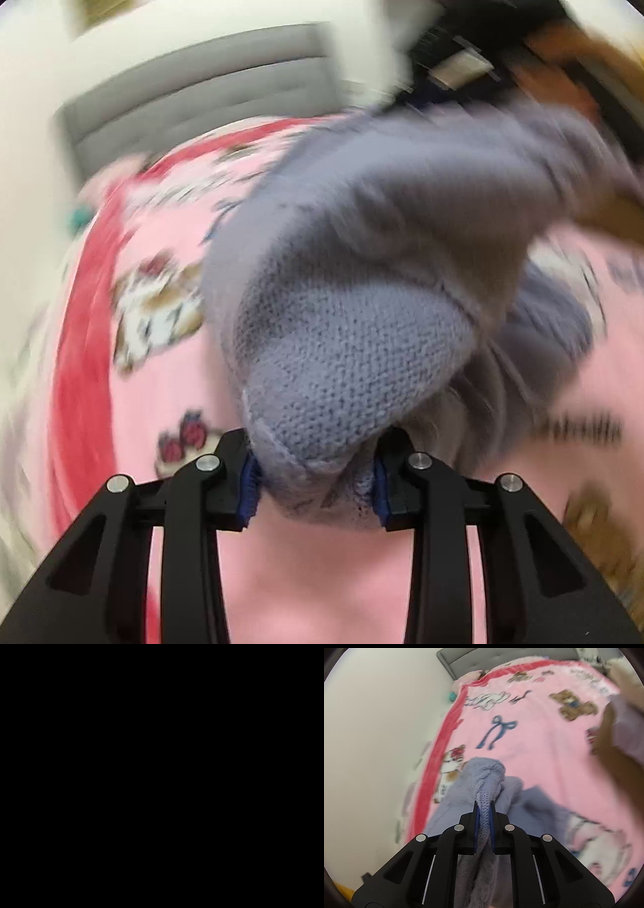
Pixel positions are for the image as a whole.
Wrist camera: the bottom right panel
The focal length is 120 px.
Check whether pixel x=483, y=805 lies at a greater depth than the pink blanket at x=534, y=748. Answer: Nope.
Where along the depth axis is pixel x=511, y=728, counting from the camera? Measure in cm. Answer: Its depth is about 42.5 cm.
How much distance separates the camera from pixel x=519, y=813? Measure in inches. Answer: Roughly 7.4 in from the viewpoint.
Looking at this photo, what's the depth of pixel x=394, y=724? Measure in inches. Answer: Pixel x=394, y=724 sits about 25.0 in away.
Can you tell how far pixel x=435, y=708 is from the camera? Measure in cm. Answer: The camera is 98.5 cm from pixel x=435, y=708.
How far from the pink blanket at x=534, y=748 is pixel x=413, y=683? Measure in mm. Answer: Just about 1117 mm.
